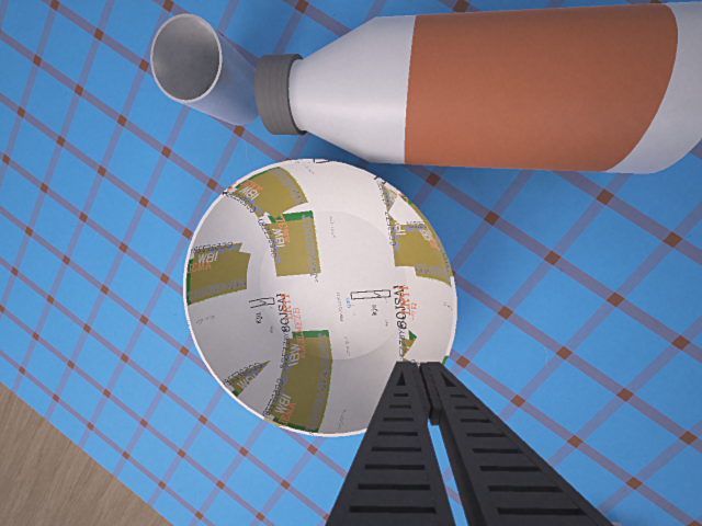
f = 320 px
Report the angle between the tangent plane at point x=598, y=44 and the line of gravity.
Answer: 77°
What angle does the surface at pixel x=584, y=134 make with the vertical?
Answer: 48°
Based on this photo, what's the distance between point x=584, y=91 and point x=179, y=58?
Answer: 156 mm
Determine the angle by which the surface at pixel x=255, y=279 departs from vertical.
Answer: 49°
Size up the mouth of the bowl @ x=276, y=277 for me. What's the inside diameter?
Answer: 115 mm
